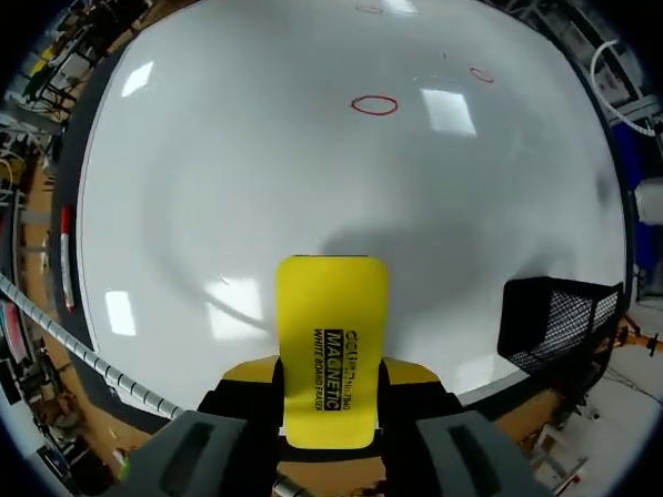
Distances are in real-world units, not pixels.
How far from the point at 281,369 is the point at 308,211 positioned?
0.104 meters

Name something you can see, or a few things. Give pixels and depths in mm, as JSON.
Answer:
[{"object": "yellow eraser", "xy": [332, 343], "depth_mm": 89}]

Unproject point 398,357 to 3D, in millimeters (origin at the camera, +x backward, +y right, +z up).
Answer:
(-159, 51, -83)

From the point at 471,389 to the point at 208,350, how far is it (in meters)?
0.236

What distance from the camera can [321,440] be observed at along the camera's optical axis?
8.7 cm

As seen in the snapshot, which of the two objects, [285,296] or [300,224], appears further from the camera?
[300,224]

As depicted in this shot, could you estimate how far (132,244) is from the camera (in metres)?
0.158

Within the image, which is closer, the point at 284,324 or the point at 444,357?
the point at 284,324

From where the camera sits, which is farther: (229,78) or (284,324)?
(229,78)

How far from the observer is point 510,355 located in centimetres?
14.5

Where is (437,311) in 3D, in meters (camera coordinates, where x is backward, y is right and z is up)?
(-0.159, 0.079, -0.046)

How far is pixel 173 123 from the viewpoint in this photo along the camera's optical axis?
0.521 ft

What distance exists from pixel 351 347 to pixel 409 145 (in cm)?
14.7

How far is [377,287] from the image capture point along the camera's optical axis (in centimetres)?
9.1

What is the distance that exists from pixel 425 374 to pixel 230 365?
0.149 m

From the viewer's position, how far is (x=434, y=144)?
0.159m

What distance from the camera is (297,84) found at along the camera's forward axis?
0.159 m

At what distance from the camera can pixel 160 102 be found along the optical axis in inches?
6.27
